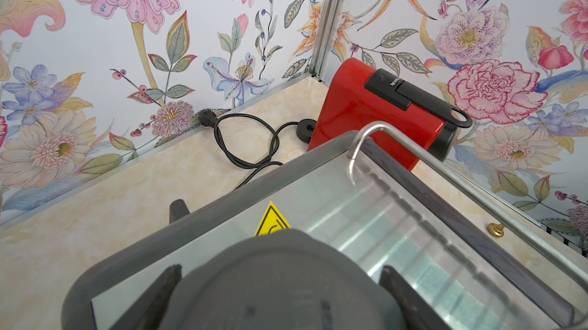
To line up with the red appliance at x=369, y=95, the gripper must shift right.
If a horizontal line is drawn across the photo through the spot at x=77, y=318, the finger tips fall above it.
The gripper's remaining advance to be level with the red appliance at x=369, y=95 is 13 in.
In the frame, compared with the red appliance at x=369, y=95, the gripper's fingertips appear lower.
